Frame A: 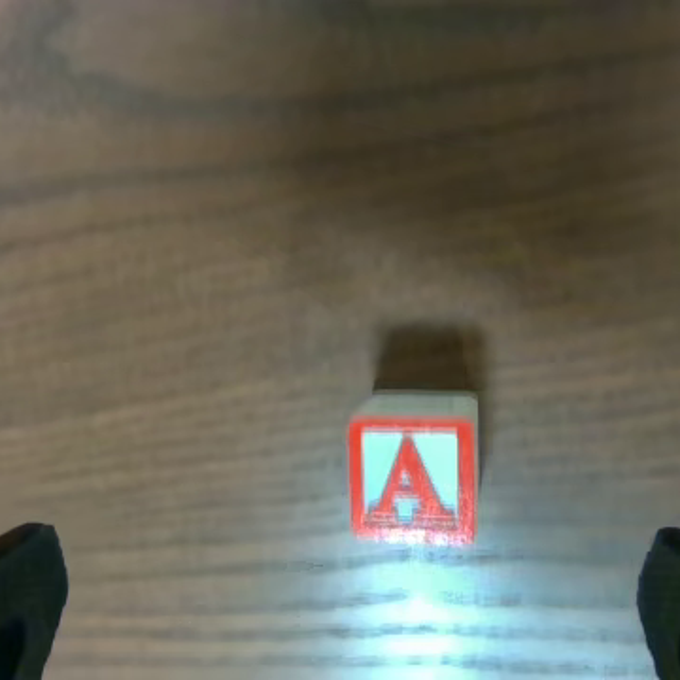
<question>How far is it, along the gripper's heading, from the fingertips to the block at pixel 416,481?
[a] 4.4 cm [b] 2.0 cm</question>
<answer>[a] 4.4 cm</answer>
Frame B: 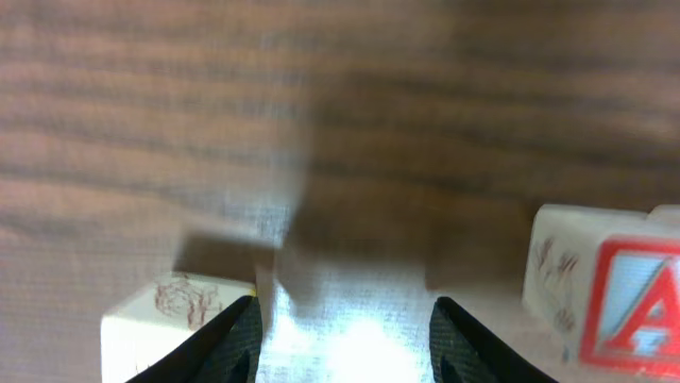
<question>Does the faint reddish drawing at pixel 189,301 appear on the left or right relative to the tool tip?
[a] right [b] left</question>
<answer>[b] left</answer>
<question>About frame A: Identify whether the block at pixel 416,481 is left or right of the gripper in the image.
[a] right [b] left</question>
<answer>[a] right</answer>
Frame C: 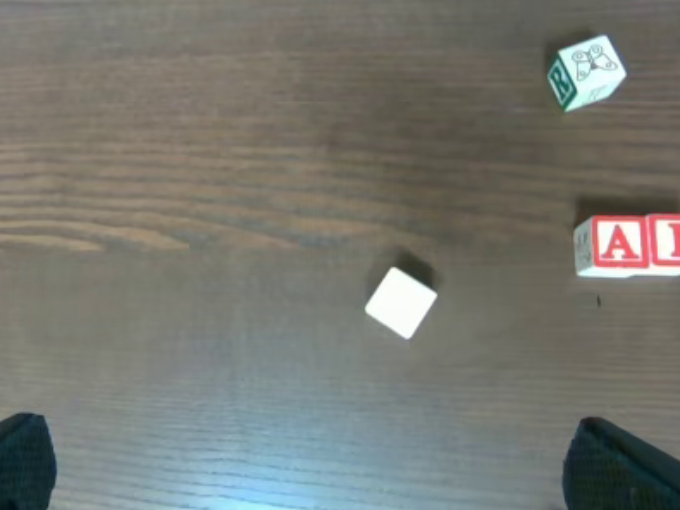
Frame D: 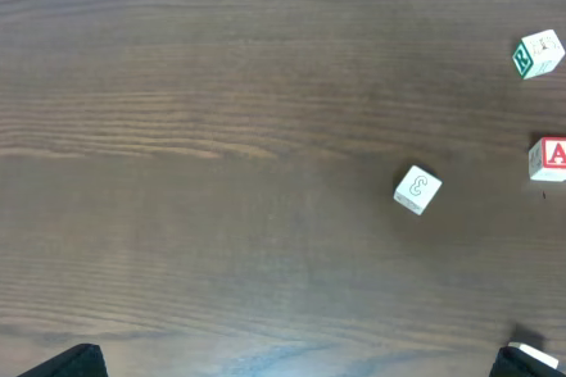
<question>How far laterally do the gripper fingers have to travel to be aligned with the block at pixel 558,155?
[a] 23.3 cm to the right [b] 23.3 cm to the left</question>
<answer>[a] 23.3 cm to the right</answer>
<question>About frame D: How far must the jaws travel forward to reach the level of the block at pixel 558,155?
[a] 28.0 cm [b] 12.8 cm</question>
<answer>[a] 28.0 cm</answer>
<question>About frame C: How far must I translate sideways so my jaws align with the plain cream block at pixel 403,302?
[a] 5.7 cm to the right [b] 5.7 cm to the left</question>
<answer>[a] 5.7 cm to the right</answer>
